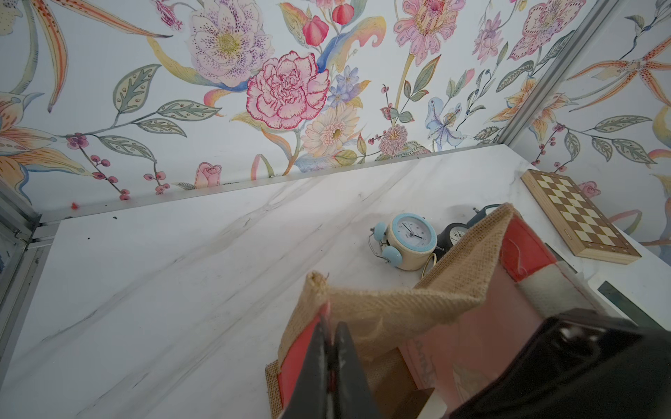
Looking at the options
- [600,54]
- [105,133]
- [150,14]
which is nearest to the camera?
[150,14]

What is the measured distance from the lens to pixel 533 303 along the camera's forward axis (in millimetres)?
168

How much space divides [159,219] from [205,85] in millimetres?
217

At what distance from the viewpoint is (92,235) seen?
0.355 meters

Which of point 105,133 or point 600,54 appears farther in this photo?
point 600,54

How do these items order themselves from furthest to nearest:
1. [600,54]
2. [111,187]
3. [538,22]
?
[600,54]
[538,22]
[111,187]

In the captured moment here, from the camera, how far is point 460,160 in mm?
667

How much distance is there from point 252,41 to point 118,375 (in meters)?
0.431

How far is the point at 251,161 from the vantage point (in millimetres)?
473

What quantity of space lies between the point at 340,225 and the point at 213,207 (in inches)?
9.12

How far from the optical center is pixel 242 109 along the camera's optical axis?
0.402 metres

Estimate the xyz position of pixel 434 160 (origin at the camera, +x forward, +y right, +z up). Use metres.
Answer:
(0.642, 0.278, 0.111)

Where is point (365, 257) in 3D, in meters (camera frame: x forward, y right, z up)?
(0.408, 0.056, -0.086)

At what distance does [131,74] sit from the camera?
0.316m

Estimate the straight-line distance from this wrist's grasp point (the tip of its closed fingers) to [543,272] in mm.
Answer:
159

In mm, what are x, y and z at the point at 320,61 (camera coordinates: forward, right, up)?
(410, -21, 233)

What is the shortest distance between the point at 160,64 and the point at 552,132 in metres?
0.967

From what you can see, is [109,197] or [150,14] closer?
[150,14]

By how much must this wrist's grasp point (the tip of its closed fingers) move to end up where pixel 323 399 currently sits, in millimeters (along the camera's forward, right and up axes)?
(-34, -3, 2)

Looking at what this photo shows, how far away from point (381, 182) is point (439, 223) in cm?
15.0

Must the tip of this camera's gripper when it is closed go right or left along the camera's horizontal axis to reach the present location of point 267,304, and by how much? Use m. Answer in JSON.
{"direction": "left", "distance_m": 0.093}

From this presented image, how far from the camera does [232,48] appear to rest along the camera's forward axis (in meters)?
0.343

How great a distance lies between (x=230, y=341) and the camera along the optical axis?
11.68 inches

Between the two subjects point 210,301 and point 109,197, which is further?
point 109,197

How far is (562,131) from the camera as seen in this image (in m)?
0.677

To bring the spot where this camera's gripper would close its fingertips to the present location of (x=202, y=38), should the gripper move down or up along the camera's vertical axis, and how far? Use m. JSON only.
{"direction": "up", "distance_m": 0.263}

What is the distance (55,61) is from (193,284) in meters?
0.302
